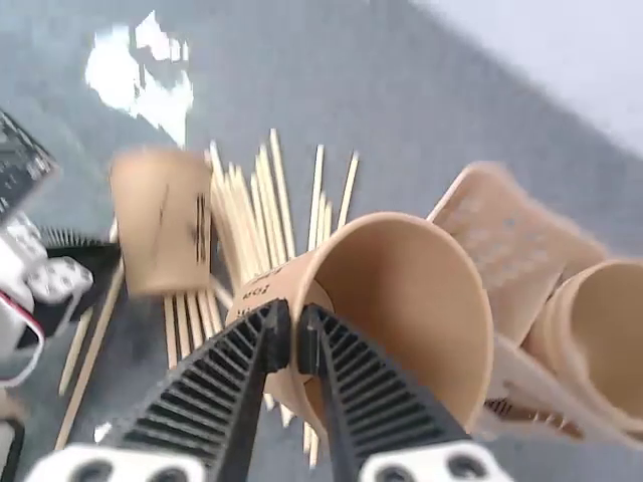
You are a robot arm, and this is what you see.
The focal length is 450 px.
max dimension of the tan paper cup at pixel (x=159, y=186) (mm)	93
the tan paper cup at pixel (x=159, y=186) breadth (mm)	58
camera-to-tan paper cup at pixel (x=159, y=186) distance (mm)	292
